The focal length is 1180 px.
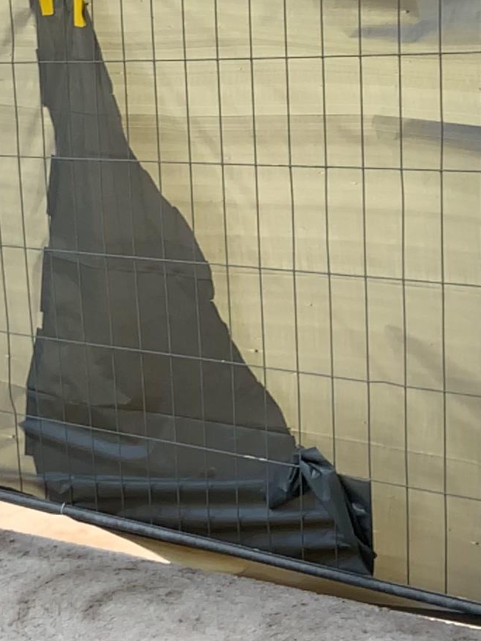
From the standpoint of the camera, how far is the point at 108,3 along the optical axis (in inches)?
134

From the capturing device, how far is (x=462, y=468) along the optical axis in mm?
3370

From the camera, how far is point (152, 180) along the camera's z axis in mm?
3586

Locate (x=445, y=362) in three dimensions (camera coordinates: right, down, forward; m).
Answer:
(0.57, 0.12, 3.34)

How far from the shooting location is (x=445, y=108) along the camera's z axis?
9.97ft

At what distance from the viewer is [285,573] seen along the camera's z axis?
3.50m

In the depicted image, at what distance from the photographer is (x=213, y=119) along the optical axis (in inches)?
135

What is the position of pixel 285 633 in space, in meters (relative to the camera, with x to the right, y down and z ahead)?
(0.11, 0.79, 3.06)

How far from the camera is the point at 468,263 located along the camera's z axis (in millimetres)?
3193

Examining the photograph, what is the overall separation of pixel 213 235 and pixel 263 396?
1.69ft

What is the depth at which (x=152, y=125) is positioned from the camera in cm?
352

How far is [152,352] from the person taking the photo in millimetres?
3710

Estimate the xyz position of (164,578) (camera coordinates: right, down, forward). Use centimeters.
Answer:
(-22, 73, 341)
